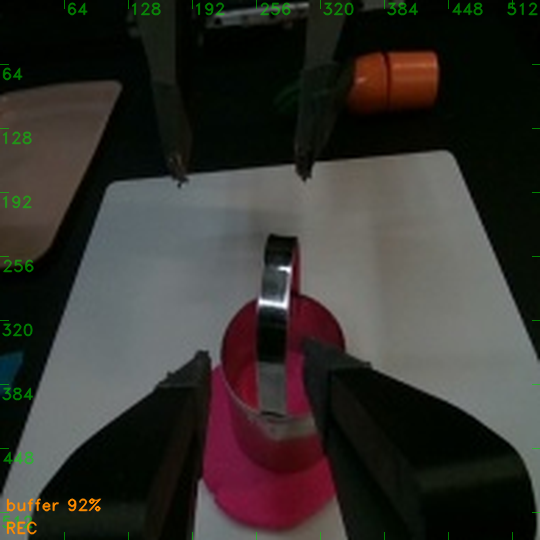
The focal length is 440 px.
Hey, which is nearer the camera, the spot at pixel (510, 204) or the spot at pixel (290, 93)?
the spot at pixel (510, 204)
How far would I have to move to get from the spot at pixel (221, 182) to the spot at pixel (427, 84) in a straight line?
roughly 164 mm
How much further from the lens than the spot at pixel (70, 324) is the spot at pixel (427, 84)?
roughly 79 mm
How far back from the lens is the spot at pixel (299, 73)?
roughly 414 mm
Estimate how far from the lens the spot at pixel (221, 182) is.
roughly 325 mm
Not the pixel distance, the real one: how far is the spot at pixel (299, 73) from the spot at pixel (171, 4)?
roughly 240 mm
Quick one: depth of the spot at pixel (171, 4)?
roughly 191 mm
